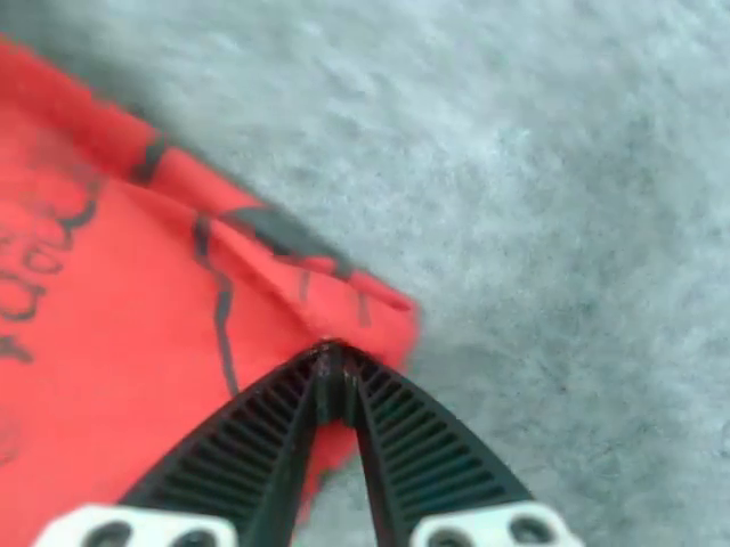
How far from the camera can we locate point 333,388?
0.383 feet

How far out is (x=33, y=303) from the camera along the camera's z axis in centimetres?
11.4

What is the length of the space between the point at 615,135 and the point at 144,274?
0.121 metres

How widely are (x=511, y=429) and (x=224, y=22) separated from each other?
122 mm

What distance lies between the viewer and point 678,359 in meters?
0.143

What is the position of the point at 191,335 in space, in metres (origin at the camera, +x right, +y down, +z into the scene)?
(-0.043, 0.014, 0.120)

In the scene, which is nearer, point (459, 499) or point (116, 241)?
point (459, 499)

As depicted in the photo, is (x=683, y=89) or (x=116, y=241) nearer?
(x=116, y=241)

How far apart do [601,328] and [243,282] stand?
0.310 ft

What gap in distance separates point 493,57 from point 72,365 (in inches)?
4.84

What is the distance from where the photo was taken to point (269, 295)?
120 mm

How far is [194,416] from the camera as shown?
12.2 centimetres

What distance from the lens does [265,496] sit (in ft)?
0.269

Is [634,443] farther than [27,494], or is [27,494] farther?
[634,443]

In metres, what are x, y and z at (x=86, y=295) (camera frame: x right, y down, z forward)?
(-0.065, 0.005, 0.116)

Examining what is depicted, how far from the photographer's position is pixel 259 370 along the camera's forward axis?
0.123 meters

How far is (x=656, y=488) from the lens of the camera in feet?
0.481

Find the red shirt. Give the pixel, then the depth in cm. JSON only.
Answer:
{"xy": [115, 309], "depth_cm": 11.7}
